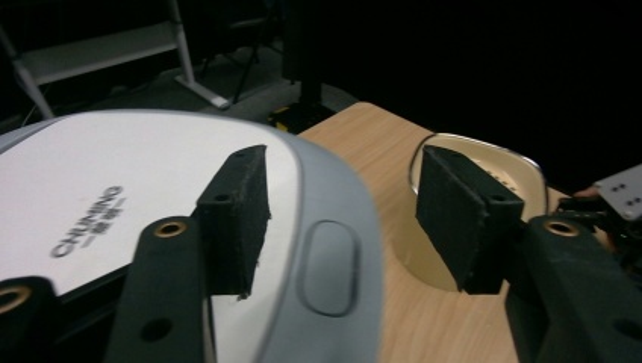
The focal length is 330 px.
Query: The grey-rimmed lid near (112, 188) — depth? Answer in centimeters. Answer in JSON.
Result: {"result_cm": 14.5}
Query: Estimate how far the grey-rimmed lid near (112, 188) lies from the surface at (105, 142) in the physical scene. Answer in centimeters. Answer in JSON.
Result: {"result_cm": 3.9}
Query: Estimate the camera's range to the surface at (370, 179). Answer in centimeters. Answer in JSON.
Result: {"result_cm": 53.4}
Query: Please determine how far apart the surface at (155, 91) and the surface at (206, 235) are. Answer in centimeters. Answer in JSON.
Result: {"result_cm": 223.1}
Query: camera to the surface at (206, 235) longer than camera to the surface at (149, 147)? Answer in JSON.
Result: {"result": false}
